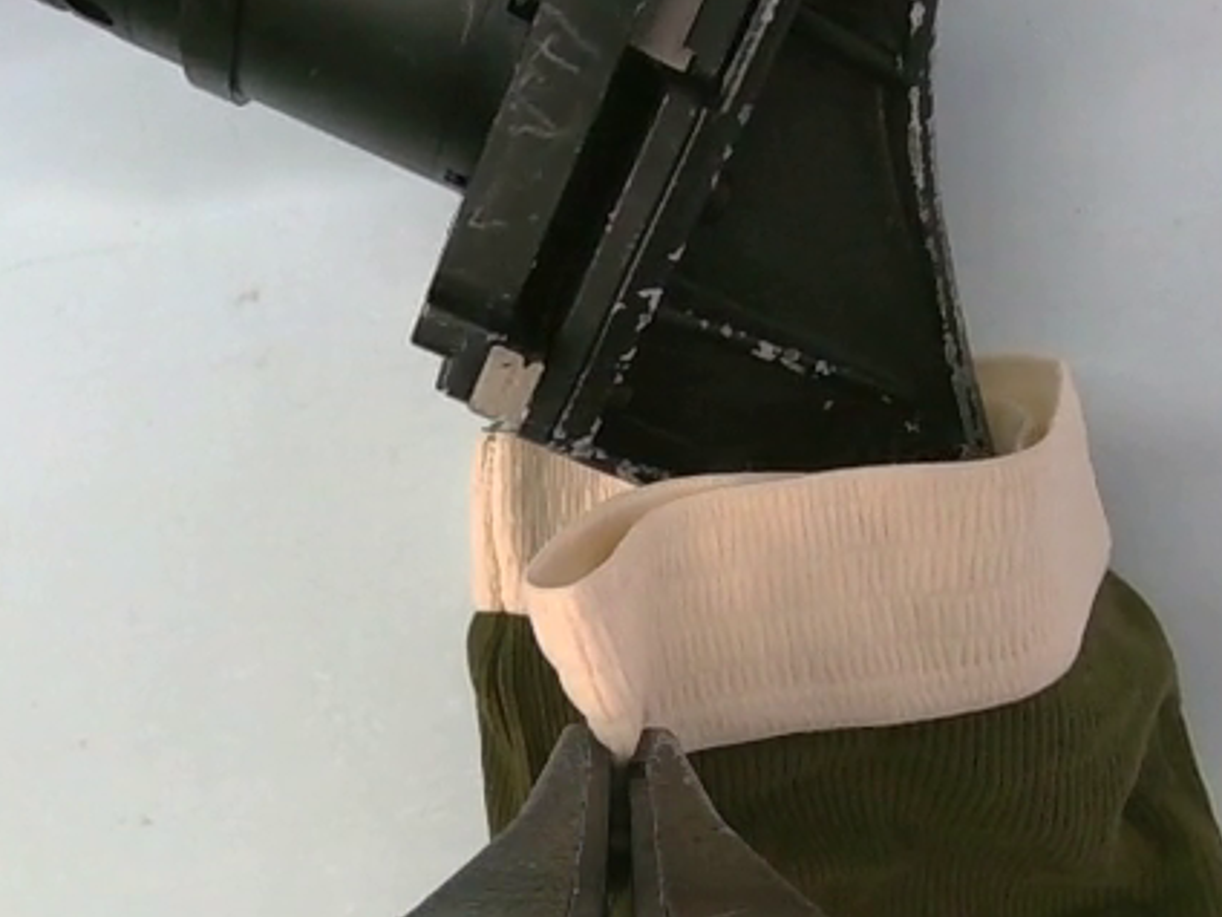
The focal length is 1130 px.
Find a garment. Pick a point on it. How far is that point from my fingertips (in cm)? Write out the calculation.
Where the fingertips would meet: at (615, 730), depth ~ 14.9 cm
Garment: at (961, 762), depth ~ 18.4 cm
Ahead = object depth - fingertip depth = 18.4 - 14.9 = 3.5 cm
Right of the fingertips ~ 5.6 cm
Down from the fingertips ~ 0.9 cm
Total distance = sqrt(ahead**2 + right**2 + down**2) = sqrt(3.5**2 + 5.6**2 + 0.9**2) = 6.7 cm
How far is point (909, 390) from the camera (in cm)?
17.0
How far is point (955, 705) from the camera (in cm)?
16.5
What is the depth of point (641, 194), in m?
0.141
